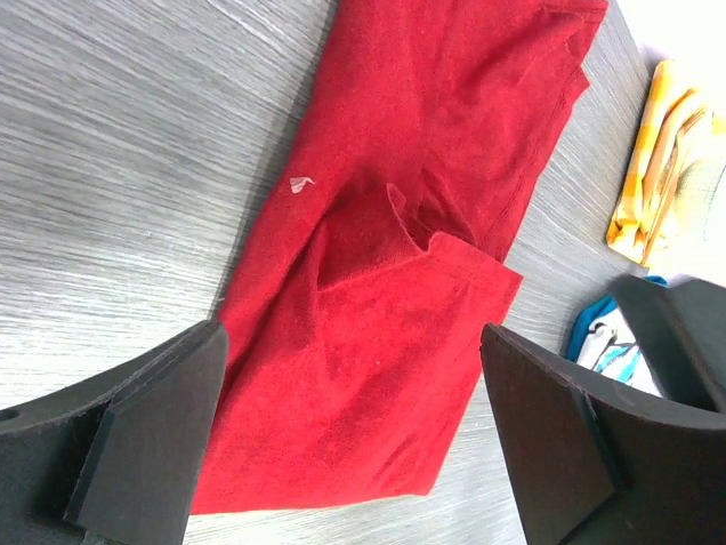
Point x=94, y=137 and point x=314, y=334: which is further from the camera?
Point x=314, y=334
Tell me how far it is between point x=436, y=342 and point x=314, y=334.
11.3 cm
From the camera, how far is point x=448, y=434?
36.2 cm
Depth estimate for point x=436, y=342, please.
30.9 cm
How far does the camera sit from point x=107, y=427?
7.7 cm
